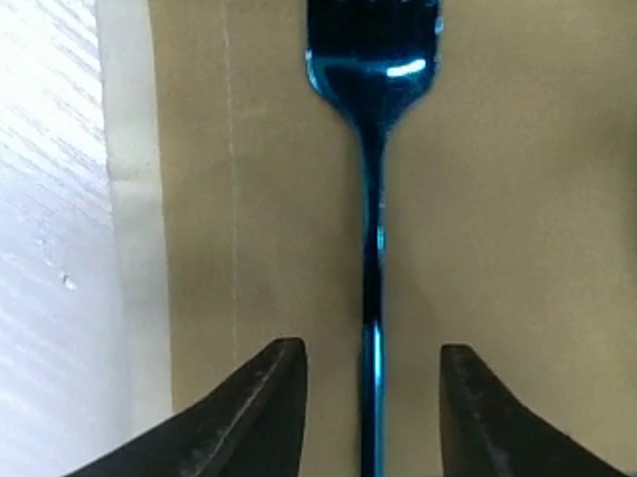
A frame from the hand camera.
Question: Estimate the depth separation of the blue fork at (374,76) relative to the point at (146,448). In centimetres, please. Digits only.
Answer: 4.8

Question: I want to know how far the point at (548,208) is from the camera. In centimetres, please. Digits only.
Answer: 15.0

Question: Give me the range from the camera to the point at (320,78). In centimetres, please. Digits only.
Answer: 14.2

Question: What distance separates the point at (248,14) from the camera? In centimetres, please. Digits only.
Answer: 13.9

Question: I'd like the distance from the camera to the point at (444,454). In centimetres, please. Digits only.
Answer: 16.5

